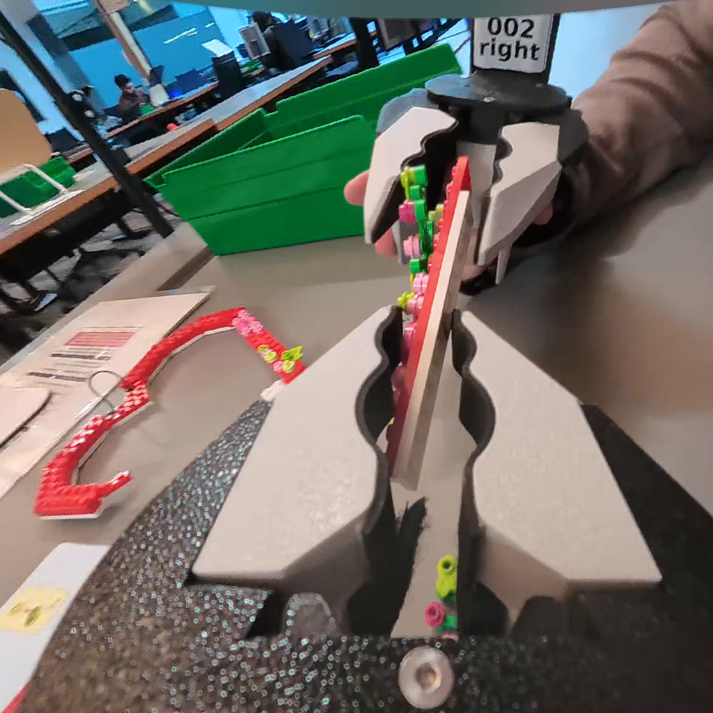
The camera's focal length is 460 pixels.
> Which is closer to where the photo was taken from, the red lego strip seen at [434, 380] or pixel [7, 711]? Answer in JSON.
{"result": "red lego strip seen at [434, 380]"}
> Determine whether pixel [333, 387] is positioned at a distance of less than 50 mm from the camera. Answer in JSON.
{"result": false}
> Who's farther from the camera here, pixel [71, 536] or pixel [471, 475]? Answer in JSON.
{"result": "pixel [71, 536]"}
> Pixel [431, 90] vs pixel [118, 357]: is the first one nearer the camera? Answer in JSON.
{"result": true}
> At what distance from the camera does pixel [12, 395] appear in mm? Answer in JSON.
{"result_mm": 479}
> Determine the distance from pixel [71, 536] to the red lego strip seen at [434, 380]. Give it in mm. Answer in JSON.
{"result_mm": 259}
